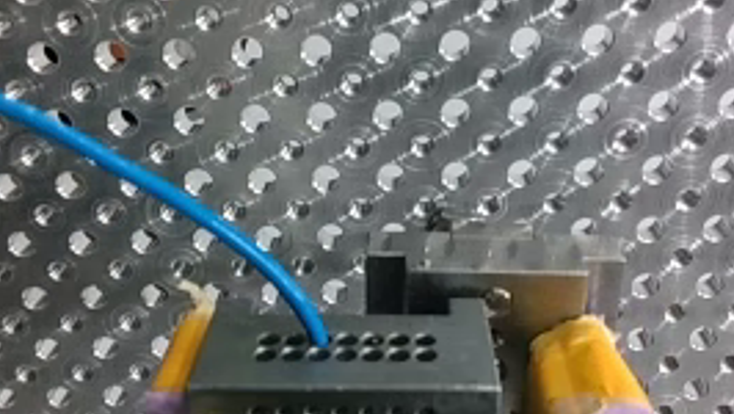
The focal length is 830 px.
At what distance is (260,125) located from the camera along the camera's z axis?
0.25m

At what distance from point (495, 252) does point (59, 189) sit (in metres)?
0.18

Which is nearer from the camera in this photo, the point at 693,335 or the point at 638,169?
the point at 638,169

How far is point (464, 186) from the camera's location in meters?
0.25

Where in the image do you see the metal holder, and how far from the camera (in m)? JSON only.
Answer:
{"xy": [511, 258], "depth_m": 0.128}

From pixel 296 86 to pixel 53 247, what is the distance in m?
0.10

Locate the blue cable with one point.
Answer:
(78, 142)

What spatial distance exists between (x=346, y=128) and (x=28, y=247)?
112mm

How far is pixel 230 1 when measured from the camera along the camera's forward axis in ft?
0.77

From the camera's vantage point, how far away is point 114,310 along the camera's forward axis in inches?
10.92

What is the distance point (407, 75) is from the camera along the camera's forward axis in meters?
0.24

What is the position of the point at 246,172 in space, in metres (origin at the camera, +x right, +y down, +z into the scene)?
(-0.037, -0.011, 0.255)

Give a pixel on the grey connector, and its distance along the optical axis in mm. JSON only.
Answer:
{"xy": [354, 365], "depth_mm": 109}

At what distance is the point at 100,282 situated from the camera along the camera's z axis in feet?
0.90

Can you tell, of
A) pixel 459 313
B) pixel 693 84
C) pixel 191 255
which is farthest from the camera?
pixel 191 255

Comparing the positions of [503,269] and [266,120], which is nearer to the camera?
[503,269]

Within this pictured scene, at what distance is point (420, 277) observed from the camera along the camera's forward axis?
0.13m

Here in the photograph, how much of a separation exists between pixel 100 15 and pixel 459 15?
102 millimetres

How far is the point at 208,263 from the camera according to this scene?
26.8 centimetres

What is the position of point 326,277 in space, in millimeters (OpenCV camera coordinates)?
(-13, 23, 269)
